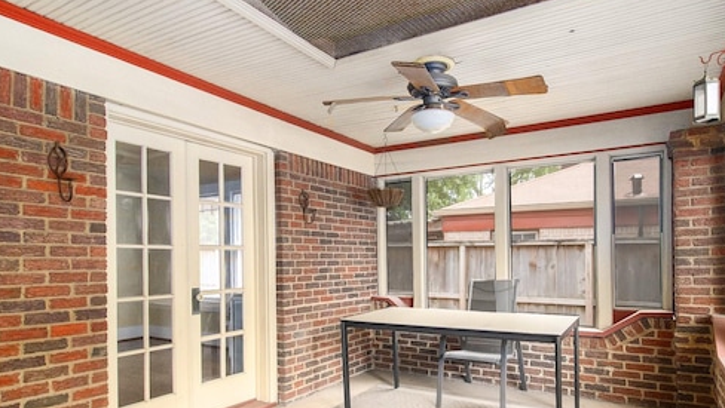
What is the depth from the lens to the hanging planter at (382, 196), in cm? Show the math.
Edge pixels: (367, 196), (403, 196)
Physical size across the line of sight ≈ 37.3 cm
Apparent size = 403 - 367 = 36 px
Focal length ≈ 460 px
Depth = focal length × physical size / apparent size = 460 × 37.3 / 36 = 476.6 cm
